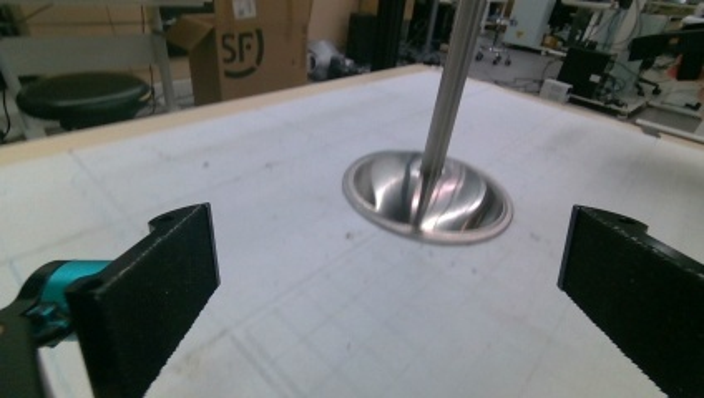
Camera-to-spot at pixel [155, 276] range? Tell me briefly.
Depth: 0.065 m.
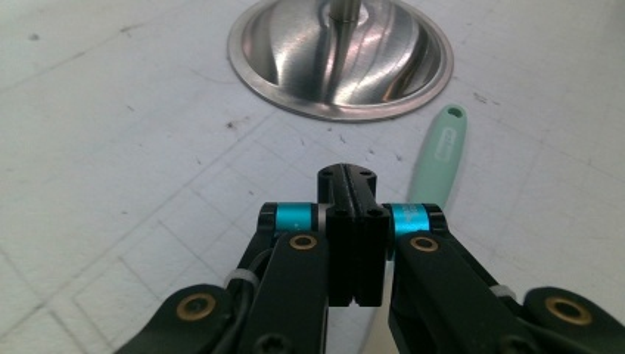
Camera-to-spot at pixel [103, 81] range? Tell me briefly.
Depth: 0.185 m.
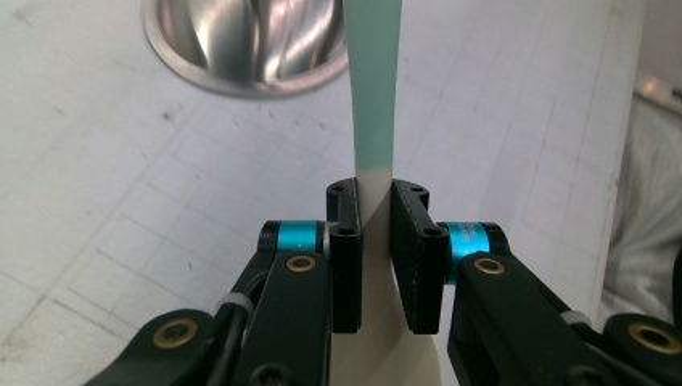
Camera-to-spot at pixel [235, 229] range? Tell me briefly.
Depth: 0.180 m.
